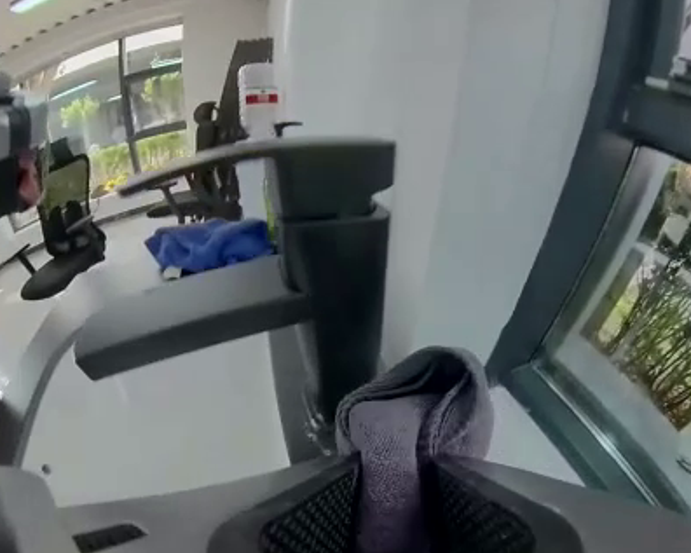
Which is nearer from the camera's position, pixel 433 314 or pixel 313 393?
pixel 313 393

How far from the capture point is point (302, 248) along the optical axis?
0.10 metres

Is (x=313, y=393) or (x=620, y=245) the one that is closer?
(x=313, y=393)

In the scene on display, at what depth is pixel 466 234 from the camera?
30.5cm

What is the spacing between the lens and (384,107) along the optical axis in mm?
355

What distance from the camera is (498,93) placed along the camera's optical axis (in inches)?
8.72

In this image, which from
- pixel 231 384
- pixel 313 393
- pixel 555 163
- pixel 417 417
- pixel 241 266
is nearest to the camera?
pixel 417 417

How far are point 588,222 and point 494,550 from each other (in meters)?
0.48

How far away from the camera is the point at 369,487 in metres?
0.08

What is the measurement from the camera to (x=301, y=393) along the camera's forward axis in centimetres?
20.3

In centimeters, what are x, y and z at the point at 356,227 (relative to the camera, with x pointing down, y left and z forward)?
(-1.9, -0.4, 10.4)

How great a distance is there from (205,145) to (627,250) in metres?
2.40

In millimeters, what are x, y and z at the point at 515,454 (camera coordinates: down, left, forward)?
(357, -339, 384)

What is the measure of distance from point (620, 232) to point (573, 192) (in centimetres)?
18.8

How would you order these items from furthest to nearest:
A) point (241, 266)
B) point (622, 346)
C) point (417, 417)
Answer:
point (622, 346) > point (241, 266) > point (417, 417)

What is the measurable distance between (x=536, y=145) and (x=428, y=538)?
1.272 feet

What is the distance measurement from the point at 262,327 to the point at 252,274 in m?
0.03

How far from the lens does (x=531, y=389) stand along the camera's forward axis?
0.47 metres

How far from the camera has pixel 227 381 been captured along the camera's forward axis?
0.775 ft

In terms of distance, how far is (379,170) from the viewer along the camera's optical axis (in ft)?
0.32

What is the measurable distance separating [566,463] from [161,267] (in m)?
0.85

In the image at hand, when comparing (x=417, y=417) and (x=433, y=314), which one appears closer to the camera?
(x=417, y=417)

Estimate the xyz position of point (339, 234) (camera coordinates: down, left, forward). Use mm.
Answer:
(-16, 2, 104)
